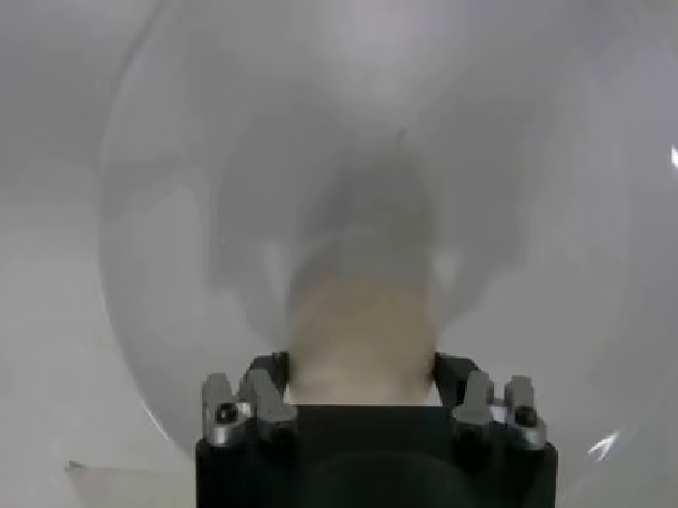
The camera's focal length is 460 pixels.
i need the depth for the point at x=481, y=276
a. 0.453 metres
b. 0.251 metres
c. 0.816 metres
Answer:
b. 0.251 metres
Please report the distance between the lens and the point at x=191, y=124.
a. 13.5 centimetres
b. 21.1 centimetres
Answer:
b. 21.1 centimetres
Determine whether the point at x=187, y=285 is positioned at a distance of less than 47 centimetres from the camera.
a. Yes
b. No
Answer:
a. Yes
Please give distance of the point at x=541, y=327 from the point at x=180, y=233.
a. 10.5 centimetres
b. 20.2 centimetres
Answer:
b. 20.2 centimetres
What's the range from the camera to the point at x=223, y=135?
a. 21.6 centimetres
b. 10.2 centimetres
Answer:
a. 21.6 centimetres
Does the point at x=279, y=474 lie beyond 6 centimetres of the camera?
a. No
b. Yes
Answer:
b. Yes
